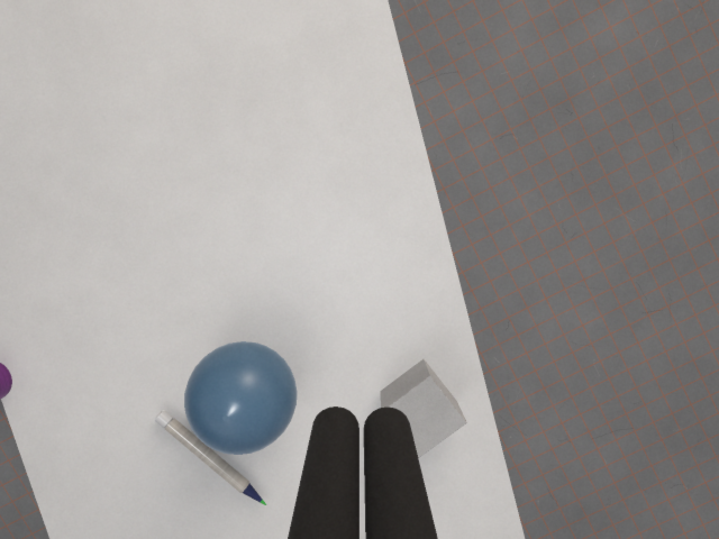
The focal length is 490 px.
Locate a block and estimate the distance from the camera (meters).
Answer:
(424, 405), 0.294 meters

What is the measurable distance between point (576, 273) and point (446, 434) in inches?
5.28

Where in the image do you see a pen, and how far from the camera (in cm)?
[207, 455], 33.0 cm

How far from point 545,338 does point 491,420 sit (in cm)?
6.6

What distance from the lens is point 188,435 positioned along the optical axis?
331mm

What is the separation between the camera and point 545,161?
0.315m

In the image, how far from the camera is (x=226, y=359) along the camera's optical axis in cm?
28.0

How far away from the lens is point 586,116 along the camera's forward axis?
311 millimetres

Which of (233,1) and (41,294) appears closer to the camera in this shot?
(233,1)

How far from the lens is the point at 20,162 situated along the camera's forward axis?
12.71 inches

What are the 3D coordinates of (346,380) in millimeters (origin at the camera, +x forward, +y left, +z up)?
(332, 9, -75)

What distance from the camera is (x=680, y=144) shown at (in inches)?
12.26

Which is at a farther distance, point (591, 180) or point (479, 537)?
point (479, 537)

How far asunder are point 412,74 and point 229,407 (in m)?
0.228

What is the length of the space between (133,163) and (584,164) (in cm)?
29.2

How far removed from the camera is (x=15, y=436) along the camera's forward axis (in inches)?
13.45

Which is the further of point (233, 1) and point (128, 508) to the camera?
point (128, 508)

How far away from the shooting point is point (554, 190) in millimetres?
316

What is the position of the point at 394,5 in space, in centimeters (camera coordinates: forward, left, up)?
(30.7, -2.2, 16.6)

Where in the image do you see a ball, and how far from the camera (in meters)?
(240, 398), 0.268 meters
